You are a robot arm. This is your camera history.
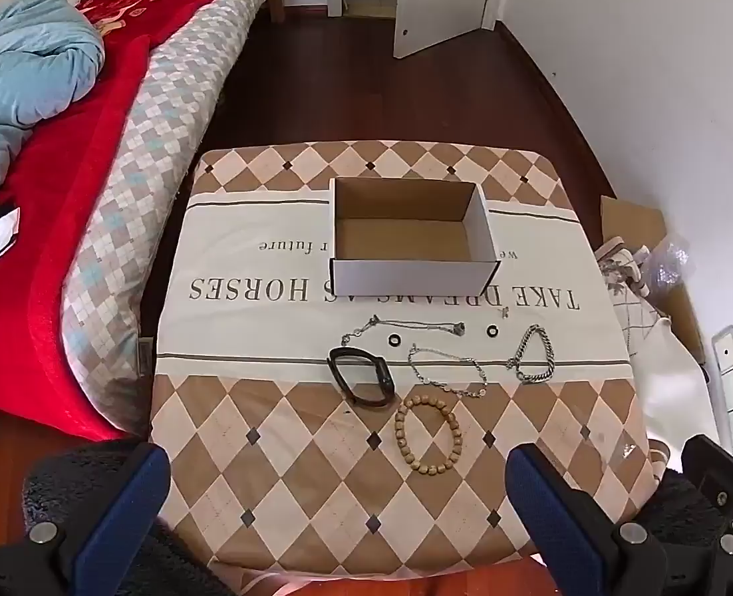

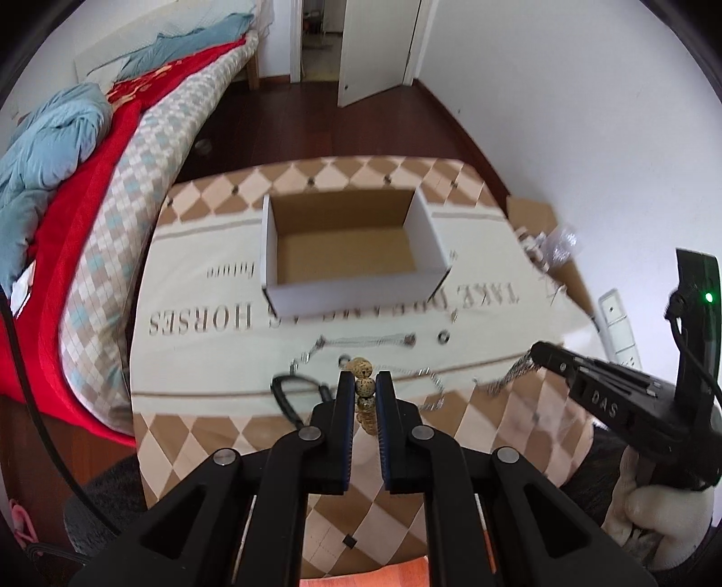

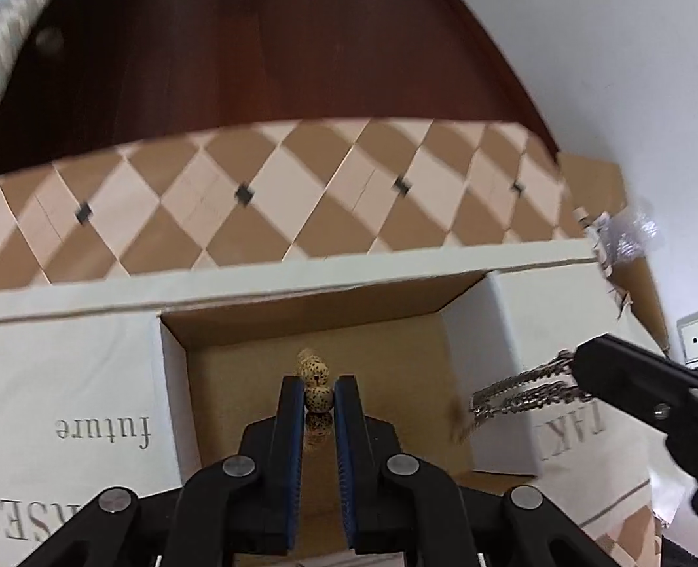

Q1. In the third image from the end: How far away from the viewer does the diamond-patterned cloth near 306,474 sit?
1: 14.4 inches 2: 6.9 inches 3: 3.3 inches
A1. 1

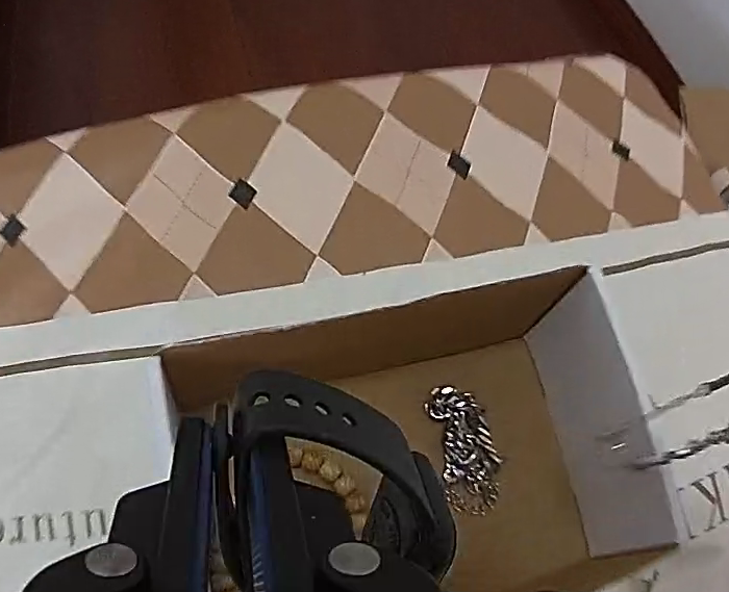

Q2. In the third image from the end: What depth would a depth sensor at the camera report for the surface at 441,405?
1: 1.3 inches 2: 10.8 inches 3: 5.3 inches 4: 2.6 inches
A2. 2

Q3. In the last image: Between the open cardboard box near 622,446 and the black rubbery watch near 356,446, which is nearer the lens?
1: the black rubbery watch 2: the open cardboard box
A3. 1

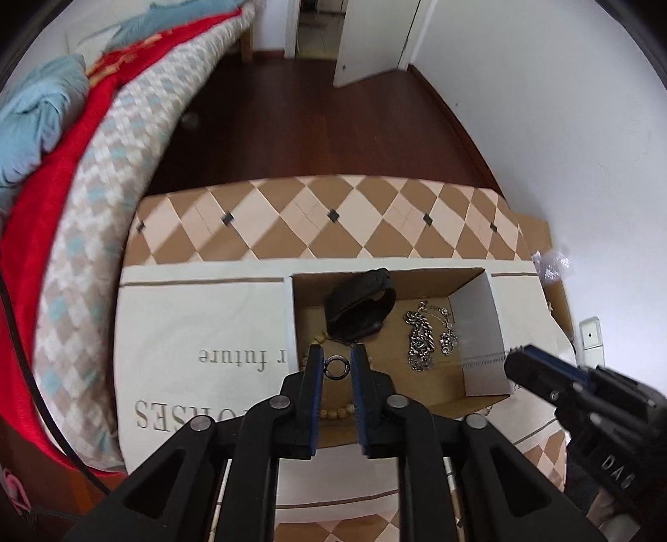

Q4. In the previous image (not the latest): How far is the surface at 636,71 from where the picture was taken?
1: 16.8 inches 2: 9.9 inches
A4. 1

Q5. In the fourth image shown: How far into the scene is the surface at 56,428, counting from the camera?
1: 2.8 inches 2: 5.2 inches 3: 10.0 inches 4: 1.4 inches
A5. 3

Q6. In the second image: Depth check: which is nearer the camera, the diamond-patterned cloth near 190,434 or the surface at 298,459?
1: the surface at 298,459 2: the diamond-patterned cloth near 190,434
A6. 1

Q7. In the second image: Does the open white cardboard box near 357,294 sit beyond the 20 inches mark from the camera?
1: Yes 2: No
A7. 2

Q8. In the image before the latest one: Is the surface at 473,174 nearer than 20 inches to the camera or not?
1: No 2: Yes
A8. 2

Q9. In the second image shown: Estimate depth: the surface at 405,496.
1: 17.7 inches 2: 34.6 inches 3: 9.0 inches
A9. 3

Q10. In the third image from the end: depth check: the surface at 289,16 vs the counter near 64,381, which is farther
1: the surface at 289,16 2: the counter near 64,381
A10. 1

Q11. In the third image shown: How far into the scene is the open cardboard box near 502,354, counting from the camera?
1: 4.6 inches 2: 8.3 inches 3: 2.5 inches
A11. 2

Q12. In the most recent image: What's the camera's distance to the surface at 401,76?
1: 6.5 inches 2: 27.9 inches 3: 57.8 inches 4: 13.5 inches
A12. 3

